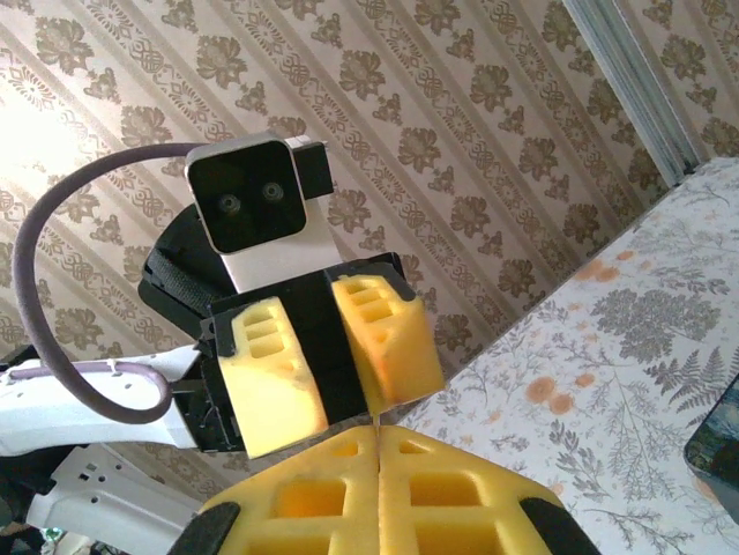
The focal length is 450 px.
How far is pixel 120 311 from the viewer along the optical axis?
675 mm

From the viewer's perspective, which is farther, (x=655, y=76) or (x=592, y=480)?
(x=655, y=76)

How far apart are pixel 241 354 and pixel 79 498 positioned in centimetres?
37.0

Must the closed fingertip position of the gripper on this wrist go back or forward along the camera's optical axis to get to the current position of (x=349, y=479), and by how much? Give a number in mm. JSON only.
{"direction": "back", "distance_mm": 23}

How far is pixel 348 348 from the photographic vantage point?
7.82 inches

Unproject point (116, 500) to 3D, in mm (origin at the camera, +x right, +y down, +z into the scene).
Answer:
(-231, 200, 401)

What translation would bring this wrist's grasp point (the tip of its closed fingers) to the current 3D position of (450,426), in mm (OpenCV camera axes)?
(106, 168, 523)

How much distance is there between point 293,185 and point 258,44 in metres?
0.527

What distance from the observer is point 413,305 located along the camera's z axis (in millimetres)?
150

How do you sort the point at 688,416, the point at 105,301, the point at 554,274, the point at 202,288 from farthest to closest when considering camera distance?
the point at 554,274, the point at 105,301, the point at 688,416, the point at 202,288

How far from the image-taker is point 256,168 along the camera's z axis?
184mm

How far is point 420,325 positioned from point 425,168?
0.583 m

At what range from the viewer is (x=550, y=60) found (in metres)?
0.682

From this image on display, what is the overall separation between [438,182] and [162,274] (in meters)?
0.519

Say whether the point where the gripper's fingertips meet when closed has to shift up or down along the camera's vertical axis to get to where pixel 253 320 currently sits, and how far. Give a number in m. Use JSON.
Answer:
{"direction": "up", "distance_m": 0.020}

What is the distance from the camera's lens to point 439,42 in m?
0.652

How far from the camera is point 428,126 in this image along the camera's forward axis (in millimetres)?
680

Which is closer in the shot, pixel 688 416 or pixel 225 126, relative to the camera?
pixel 688 416

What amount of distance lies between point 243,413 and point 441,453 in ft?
0.243

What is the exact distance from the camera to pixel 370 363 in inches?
5.29

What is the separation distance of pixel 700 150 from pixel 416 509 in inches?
33.59

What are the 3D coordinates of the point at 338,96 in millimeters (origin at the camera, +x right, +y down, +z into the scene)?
(-49, -261, 651)

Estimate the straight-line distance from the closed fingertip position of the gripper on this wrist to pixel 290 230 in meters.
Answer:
0.123

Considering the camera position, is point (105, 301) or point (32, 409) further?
point (105, 301)

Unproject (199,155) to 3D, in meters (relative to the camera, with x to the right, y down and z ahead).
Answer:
(-0.069, -0.048, 0.178)

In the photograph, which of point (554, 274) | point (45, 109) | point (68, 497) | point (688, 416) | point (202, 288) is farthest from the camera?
point (554, 274)

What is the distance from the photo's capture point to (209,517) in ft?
0.200
